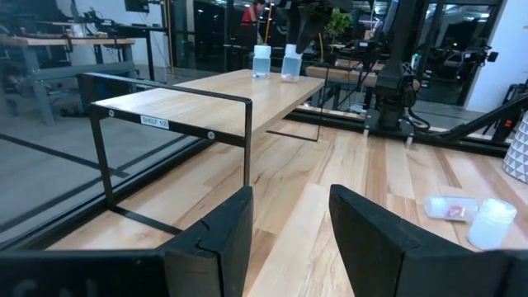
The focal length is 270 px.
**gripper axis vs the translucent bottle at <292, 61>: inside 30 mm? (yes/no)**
No

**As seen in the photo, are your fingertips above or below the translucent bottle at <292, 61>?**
Below

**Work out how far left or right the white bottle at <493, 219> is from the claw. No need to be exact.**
Right by 267 mm

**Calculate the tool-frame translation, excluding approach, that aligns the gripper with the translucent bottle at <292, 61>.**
Right by 36 mm / up by 43 mm

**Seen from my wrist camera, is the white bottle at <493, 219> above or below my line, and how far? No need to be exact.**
Down by 134 mm

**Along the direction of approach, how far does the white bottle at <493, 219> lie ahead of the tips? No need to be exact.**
179 mm

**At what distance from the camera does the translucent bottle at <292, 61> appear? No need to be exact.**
498 mm

